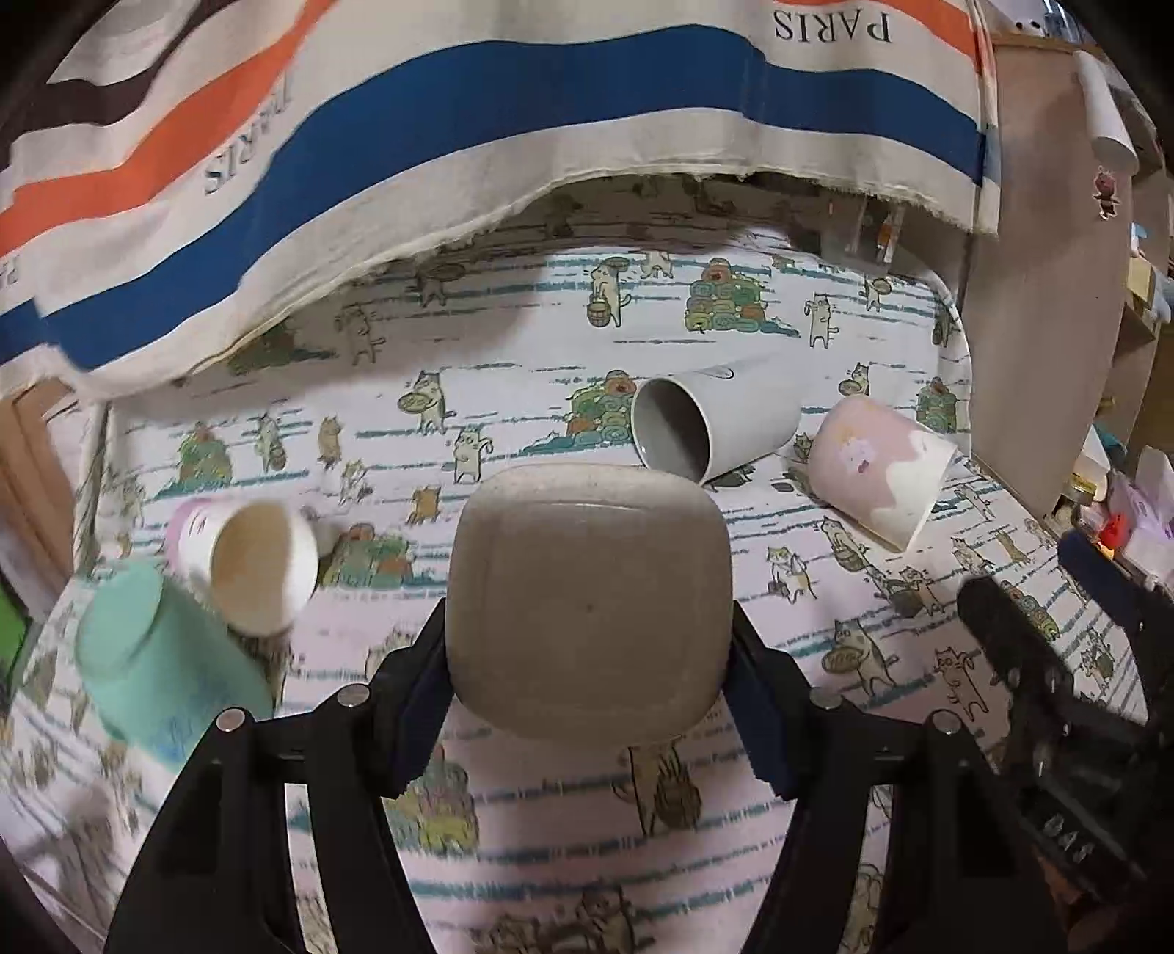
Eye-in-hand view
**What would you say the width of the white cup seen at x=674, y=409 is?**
About 2.8 in

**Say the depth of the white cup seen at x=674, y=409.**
About 13.2 in

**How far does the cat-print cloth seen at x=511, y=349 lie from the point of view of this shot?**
About 13.1 in

